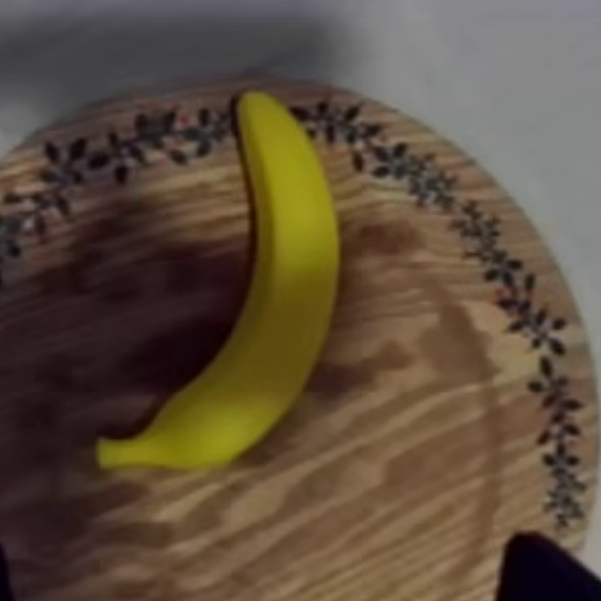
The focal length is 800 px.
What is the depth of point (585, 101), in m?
0.329
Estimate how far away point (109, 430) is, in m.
0.301
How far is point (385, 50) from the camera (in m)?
0.308
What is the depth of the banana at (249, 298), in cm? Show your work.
Actual size ≈ 12.4 cm
Edge pixels: (180, 467), (312, 146)
Apparent size = √((312 - 180)² + (467 - 146)²) = 347 px
Depth = focal length · actual size / apparent size = 800 · 12.4 / 347 = 28.6 cm
